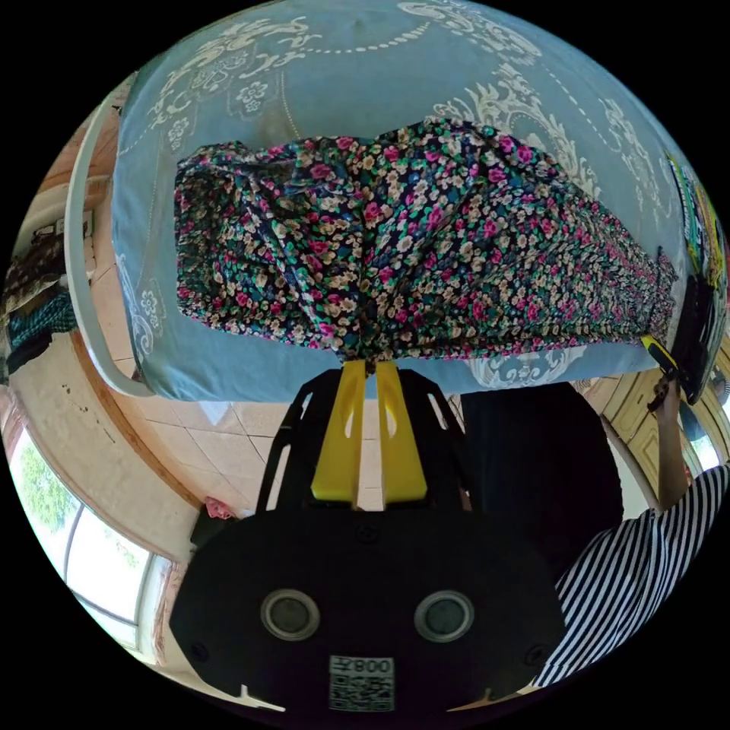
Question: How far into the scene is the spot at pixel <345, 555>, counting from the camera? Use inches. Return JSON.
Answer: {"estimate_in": 1.6}

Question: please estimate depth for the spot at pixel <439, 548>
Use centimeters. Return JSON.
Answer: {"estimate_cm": 4.2}

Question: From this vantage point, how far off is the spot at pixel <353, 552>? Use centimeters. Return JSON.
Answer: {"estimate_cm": 4.3}

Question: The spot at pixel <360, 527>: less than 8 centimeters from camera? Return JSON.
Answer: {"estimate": true}

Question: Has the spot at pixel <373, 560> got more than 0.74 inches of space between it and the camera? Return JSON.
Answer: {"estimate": true}

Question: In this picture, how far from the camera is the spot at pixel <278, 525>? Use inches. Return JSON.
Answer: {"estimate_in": 1.9}

